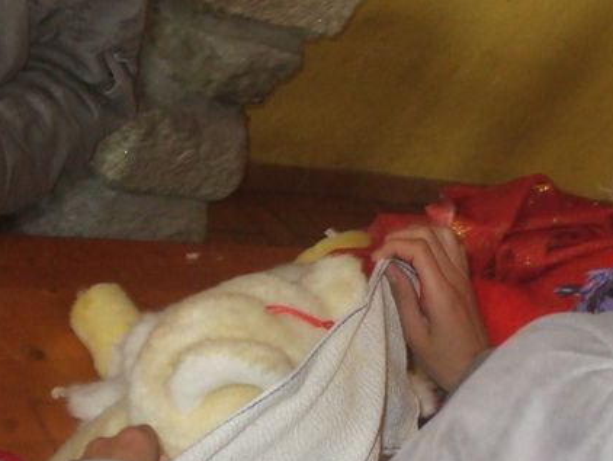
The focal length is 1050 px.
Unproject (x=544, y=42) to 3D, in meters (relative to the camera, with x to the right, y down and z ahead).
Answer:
(0.70, -0.55, 3.11)

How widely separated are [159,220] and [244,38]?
1.19 ft

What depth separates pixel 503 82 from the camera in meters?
3.14

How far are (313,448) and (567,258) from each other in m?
0.56

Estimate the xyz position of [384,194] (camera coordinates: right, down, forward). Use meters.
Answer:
(0.24, -0.11, 3.20)

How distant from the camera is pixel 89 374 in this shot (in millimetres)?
1161

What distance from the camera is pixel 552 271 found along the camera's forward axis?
132 centimetres

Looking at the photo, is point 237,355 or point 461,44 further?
point 461,44

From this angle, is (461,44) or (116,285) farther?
(461,44)

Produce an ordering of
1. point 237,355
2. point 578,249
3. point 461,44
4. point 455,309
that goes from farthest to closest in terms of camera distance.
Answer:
1. point 461,44
2. point 578,249
3. point 455,309
4. point 237,355

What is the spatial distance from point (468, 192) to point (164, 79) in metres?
0.69

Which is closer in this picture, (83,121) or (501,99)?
(83,121)

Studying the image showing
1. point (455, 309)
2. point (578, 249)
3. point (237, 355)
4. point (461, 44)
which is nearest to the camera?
point (237, 355)

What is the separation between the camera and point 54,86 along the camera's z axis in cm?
141

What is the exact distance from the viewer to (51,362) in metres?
1.16

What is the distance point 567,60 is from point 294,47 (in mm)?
1544

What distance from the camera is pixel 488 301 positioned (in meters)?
1.24

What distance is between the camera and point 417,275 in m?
1.13

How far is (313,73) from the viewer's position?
283 centimetres

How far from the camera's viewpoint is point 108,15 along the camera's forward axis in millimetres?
1428

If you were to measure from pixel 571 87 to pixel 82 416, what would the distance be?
2531 mm

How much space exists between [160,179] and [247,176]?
1.08m

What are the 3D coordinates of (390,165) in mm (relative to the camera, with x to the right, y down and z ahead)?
(253, -194, 3178)
